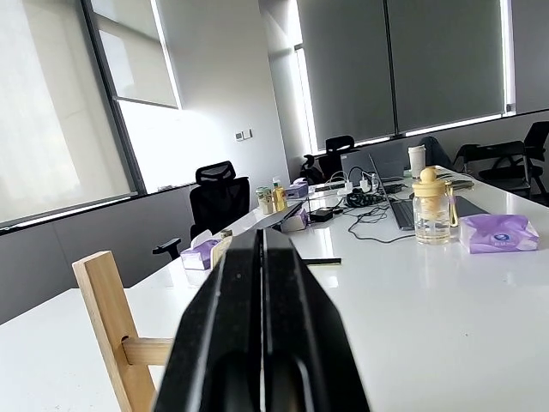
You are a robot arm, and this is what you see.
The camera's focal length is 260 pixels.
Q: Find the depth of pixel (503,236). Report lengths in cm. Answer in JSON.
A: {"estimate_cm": 55.0}
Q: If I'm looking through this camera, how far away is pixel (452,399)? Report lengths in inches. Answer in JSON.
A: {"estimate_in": 11.1}
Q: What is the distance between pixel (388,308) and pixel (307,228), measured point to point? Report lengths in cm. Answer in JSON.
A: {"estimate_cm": 56.4}
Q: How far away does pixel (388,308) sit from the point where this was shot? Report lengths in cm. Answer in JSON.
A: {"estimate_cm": 45.0}
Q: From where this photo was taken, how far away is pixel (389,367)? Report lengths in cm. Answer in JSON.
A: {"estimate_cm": 33.7}
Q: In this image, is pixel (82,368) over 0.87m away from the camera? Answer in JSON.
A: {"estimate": false}
